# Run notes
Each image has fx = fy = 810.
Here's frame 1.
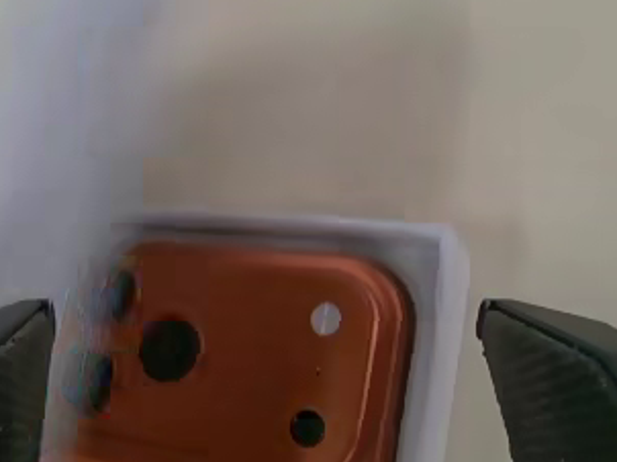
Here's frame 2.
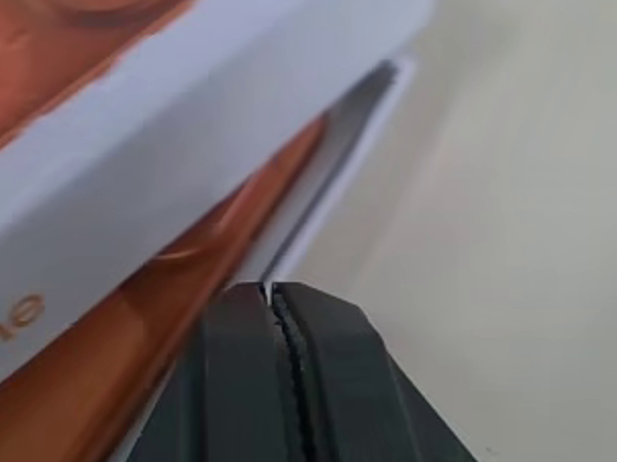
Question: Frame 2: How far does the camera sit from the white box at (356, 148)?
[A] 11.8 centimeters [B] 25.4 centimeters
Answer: A

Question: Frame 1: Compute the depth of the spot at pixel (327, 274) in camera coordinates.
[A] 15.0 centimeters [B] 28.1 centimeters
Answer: A

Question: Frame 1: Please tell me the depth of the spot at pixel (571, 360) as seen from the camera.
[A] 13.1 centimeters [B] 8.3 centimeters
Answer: B

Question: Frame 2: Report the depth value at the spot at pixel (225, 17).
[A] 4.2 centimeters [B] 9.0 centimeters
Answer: B

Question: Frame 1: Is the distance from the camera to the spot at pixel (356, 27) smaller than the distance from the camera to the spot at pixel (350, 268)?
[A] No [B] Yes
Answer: A

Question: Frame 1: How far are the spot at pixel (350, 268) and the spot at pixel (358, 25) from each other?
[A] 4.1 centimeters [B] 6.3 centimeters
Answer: B

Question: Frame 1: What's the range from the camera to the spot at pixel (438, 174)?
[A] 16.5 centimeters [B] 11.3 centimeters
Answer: A

